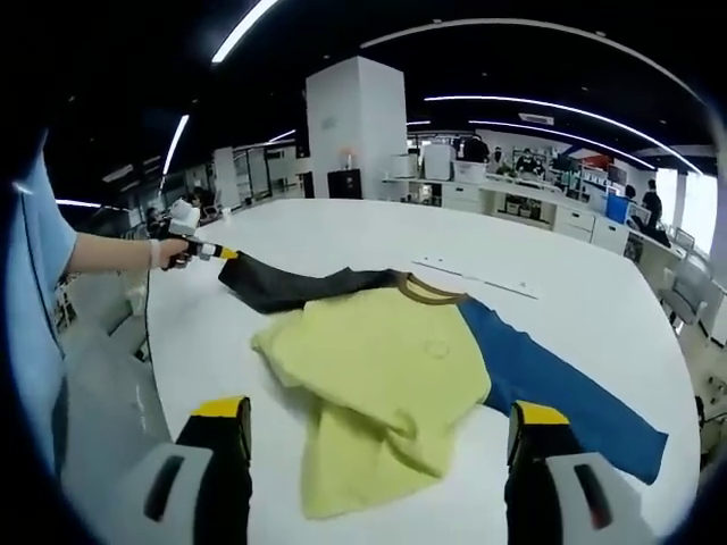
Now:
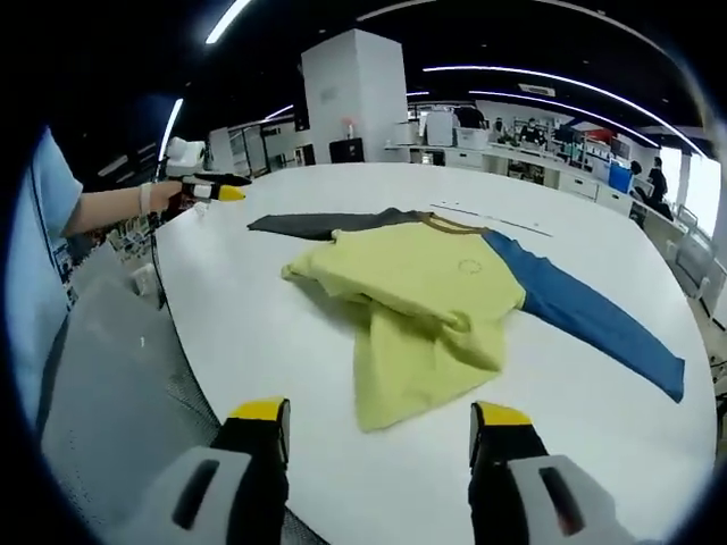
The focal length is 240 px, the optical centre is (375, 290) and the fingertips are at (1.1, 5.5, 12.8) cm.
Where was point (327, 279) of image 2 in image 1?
[283, 374]
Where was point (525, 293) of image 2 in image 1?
[490, 385]
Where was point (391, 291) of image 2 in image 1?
[341, 392]
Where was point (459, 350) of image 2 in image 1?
[403, 455]
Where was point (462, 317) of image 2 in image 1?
[410, 422]
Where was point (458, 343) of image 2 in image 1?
[401, 449]
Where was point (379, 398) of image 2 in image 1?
[320, 493]
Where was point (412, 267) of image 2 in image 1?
[376, 349]
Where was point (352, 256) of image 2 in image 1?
[315, 340]
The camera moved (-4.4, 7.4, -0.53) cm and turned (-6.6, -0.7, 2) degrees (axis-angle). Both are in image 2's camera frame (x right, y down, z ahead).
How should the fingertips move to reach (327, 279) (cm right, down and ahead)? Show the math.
Same point in image 1: (283, 374)
Lens distortion: too large to triangulate
Depth by eye: about 24.6 cm
Right of the camera = (x - centre x) * depth / focal length = (327 - 375) * 24.6 / 240 = -4.9 cm
Down from the camera = (y - centre y) * depth / focal length = (279 - 290) * 24.6 / 240 = -1.1 cm
Offset = (right, down, depth) - fingertips = (-4.9, -1.1, 24.6) - (1.1, 5.5, 12.8) = (-6.0, -6.6, 11.8) cm
Between the fingers? no
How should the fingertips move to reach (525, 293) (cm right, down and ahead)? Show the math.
Same point in image 1: (490, 385)
Lens distortion: too large to triangulate
Depth by eye: about 25.1 cm
Right of the camera: about 18.1 cm
Down from the camera: about 0.4 cm
Offset = (right, down, depth) - fingertips = (18.1, 0.4, 25.1) - (1.1, 5.5, 12.8) = (17.0, -5.1, 12.3) cm
Between the fingers? no
